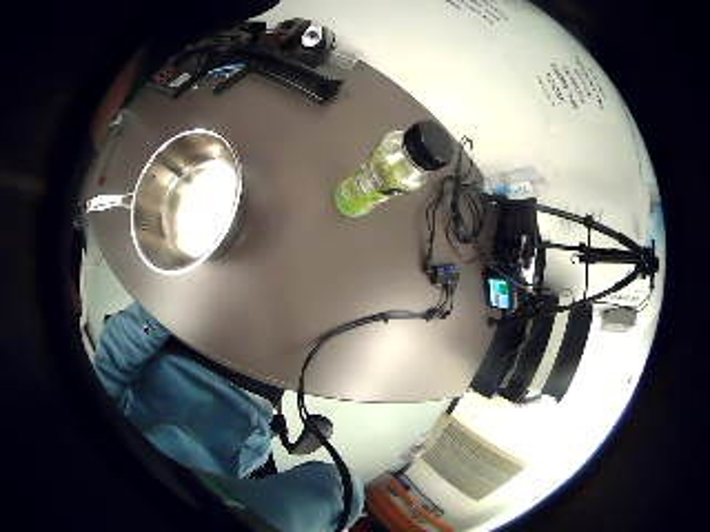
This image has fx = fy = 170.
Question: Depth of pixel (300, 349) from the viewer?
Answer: about 24.0 cm

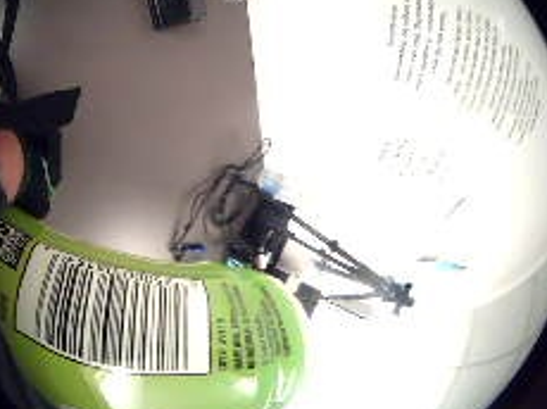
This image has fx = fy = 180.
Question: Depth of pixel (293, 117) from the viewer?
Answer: about 44.6 cm

